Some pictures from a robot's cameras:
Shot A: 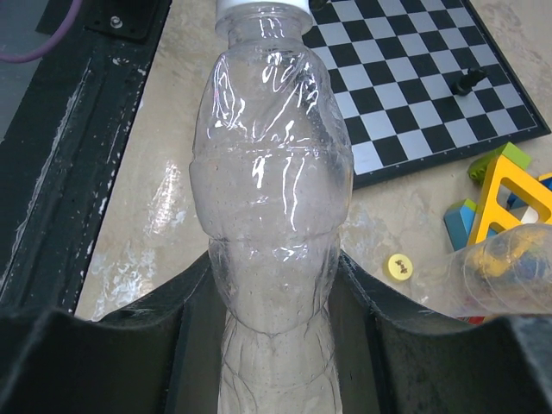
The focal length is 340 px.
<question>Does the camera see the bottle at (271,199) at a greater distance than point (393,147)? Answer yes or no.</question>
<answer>No</answer>
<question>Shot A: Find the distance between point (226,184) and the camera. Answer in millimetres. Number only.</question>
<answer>96</answer>
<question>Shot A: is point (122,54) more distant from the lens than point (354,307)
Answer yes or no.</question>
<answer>Yes</answer>
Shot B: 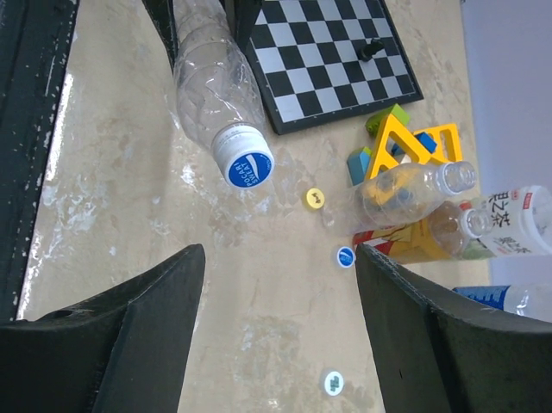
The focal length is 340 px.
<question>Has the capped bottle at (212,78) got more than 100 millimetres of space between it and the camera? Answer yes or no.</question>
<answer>Yes</answer>
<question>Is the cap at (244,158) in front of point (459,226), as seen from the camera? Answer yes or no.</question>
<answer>Yes</answer>
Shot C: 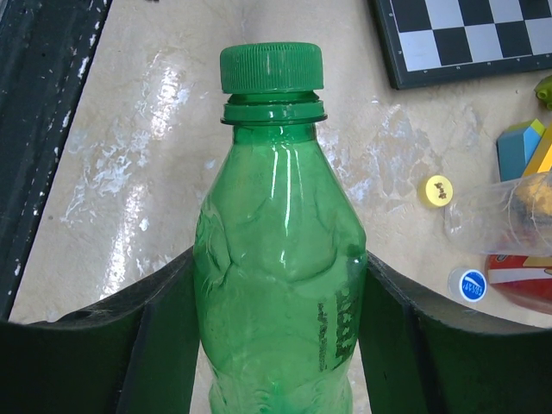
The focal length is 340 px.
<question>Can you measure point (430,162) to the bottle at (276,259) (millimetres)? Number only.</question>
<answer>274</answer>
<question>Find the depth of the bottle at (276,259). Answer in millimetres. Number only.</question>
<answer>94</answer>
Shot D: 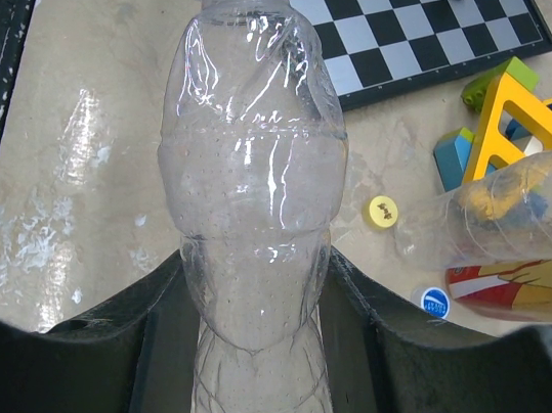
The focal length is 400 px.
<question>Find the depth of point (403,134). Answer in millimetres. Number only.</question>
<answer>395</answer>
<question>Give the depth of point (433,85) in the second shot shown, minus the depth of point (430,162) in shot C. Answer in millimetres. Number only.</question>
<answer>334</answer>
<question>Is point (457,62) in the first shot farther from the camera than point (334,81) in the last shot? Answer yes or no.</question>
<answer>Yes</answer>
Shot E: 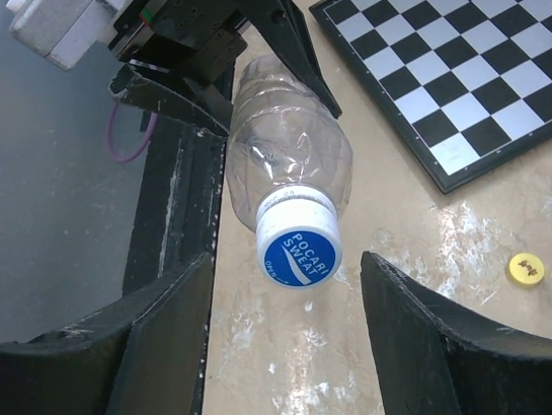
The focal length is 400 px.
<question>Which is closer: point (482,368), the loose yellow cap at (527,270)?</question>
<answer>point (482,368)</answer>
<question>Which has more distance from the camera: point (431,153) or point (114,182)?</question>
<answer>point (114,182)</answer>
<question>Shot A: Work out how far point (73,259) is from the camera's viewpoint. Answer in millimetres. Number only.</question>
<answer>315</answer>
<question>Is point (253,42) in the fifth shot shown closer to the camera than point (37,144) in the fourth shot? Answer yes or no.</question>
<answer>No</answer>
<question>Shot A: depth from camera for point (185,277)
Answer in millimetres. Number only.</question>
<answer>103</answer>
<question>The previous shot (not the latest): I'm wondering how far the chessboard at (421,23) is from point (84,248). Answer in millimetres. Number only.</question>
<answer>376</answer>
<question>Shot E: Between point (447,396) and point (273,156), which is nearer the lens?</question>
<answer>point (447,396)</answer>
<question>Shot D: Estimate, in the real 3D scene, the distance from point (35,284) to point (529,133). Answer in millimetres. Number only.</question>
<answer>448</answer>
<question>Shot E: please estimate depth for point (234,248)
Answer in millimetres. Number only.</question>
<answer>451</answer>
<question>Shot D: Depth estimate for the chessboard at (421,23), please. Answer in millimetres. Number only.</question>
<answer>405</answer>
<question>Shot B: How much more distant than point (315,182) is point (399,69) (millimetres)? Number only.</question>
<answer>100</answer>
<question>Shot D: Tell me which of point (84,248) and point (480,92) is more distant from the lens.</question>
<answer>point (480,92)</answer>
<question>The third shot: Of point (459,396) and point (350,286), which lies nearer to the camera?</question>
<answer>point (459,396)</answer>
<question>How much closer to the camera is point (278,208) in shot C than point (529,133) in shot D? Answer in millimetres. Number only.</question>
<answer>298</answer>
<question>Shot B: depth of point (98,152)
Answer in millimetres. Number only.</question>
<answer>361</answer>
